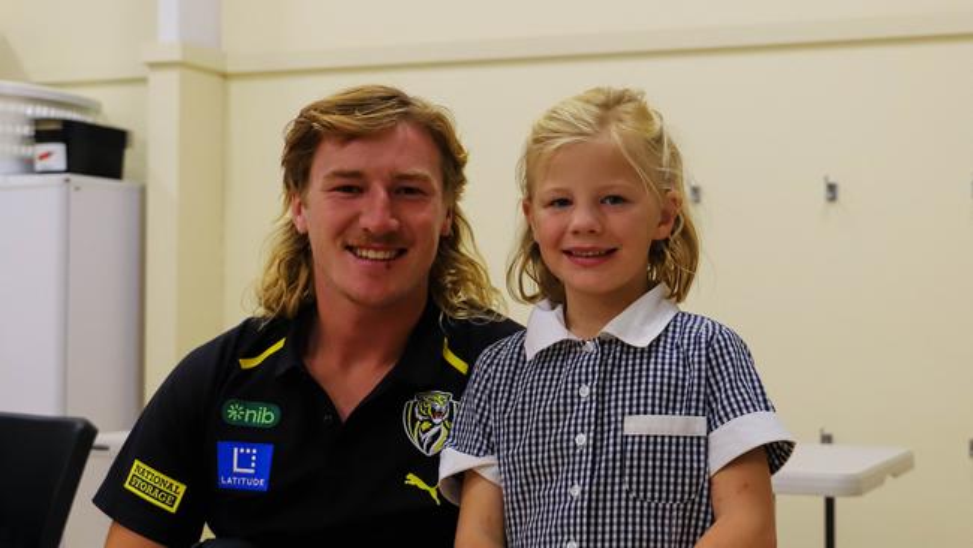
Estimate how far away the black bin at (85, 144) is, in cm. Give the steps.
Edge pixels: (31, 143), (125, 151)
True span ≈ 33.3 cm
Apparent span = sqrt((125 - 31)^2 + (151 - 143)^2) = 94 px
Focal length ≈ 1420 px
Depth = focal length * true span / apparent span = 1420 * 33.3 / 94 = 503.0 cm
